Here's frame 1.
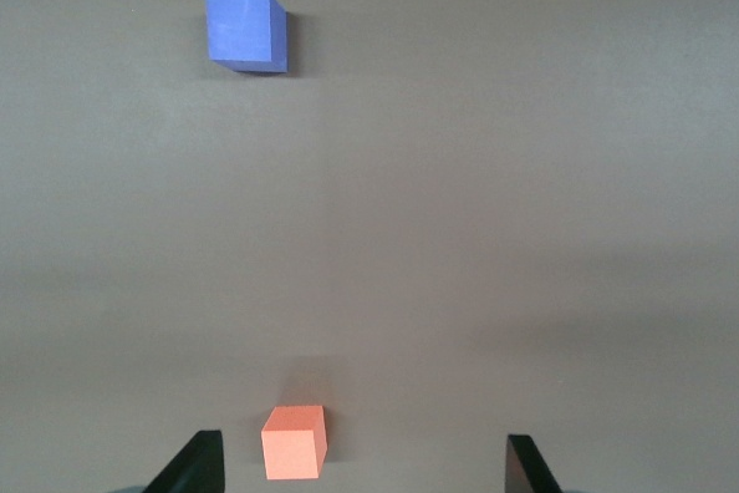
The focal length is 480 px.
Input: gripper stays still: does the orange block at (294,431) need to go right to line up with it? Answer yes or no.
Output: Yes.
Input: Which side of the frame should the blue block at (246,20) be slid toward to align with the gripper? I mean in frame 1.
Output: Right.
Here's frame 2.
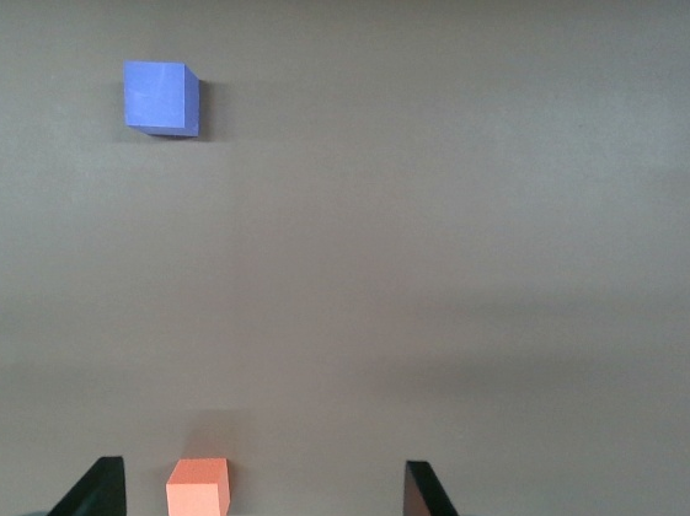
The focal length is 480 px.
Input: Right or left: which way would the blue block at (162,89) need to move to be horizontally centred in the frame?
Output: Right.
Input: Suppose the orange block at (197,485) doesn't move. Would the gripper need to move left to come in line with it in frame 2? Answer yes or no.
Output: Yes.
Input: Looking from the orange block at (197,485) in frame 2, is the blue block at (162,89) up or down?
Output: Up.
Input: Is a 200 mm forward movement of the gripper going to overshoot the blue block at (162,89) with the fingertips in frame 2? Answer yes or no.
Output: No.
